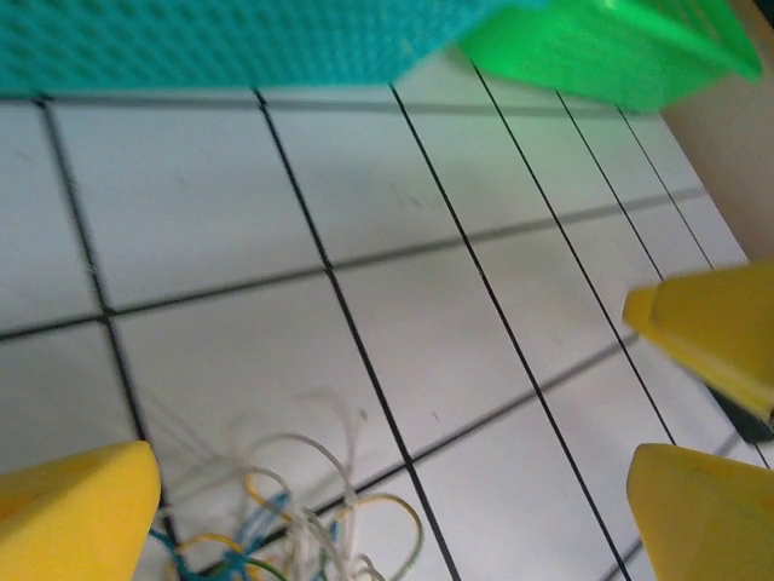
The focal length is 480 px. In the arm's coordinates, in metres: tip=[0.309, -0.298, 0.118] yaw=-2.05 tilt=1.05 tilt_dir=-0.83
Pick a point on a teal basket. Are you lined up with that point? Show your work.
Teal basket: pixel (63, 45)
Where the gripper would land if it went straight down: (239, 504)
Offset right in the image ≈ -0.098 m
Offset up in the image ≈ 0.147 m
Image right, in the arm's axes = (cos(yaw), sin(yaw)) = (cos(-2.05), sin(-2.05)) = (-0.461, -0.887)
Image up, in the arm's axes = (-sin(yaw), cos(yaw)) = (0.887, -0.461)
Move = offset right · image right + offset up · image up = -0.098 · (-0.461, -0.887) + 0.147 · (0.887, -0.461) = (0.176, 0.019) m
Target = tip + move = (0.309, -0.298) + (0.176, 0.019) = (0.485, -0.279) m
Distance to move = √(0.176² + 0.019²) = 0.177 m
Lined up (within 0.02 m)? 0.177 ≥ 0.02, so no
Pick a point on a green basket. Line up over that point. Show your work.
Green basket: pixel (637, 55)
Where the gripper would land if it went straight down: (239, 504)
Offset right in the image ≈ 0.235 m
Offset up in the image ≈ 0.320 m
Image right, in the arm's axes = (cos(yaw), sin(yaw)) = (cos(-2.05), sin(-2.05)) = (-0.461, -0.887)
Image up, in the arm's axes = (-sin(yaw), cos(yaw)) = (0.887, -0.461)
Move = offset right · image right + offset up · image up = 0.235 · (-0.461, -0.887) + 0.320 · (0.887, -0.461) = (0.176, -0.356) m
Target = tip + move = (0.309, -0.298) + (0.176, -0.356) = (0.485, -0.654) m
Distance to move = √(0.176² + (-0.356)²) = 0.397 m
Already lined up (within 0.02 m)? 0.397 ≥ 0.02, so no
